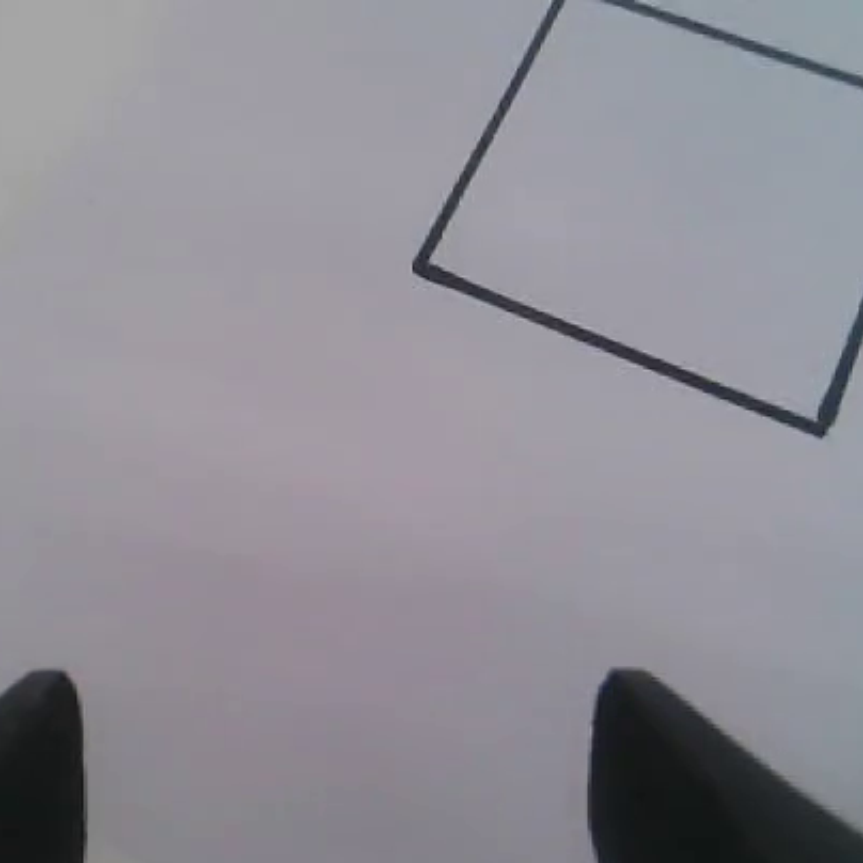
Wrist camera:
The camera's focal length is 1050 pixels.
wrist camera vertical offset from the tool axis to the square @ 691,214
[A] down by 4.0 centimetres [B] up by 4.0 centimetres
B
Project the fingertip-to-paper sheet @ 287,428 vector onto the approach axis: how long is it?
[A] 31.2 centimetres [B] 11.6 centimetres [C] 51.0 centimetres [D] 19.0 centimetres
B
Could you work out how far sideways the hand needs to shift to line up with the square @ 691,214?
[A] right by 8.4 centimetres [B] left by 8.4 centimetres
A
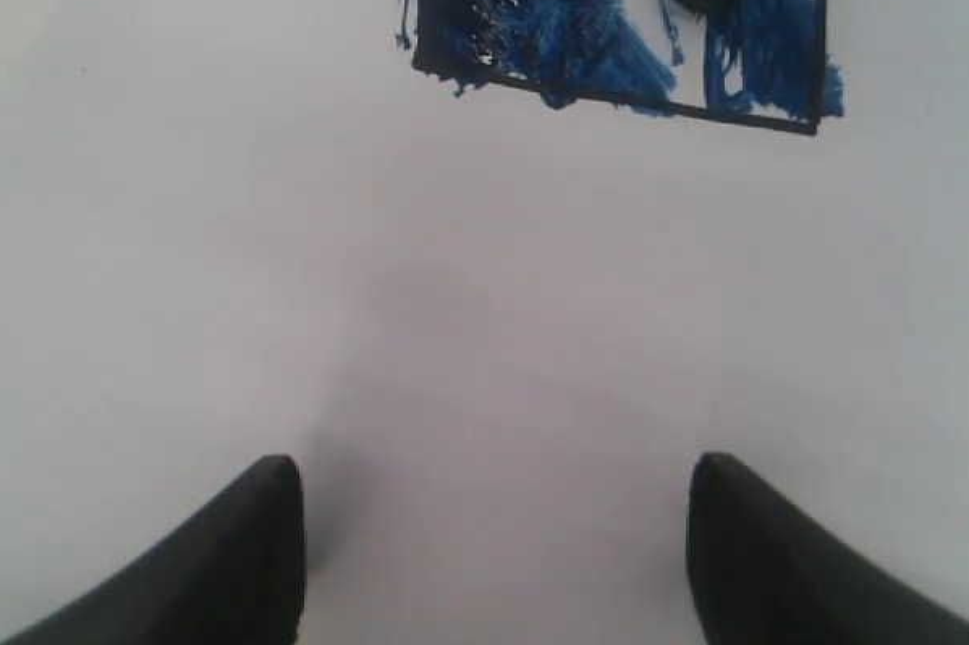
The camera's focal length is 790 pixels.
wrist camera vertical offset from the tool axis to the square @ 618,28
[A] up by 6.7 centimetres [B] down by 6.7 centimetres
A
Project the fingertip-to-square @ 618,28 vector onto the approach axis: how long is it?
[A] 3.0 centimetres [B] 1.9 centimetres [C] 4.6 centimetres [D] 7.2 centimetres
D
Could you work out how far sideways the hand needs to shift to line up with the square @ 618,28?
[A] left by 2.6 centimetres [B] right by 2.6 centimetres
B
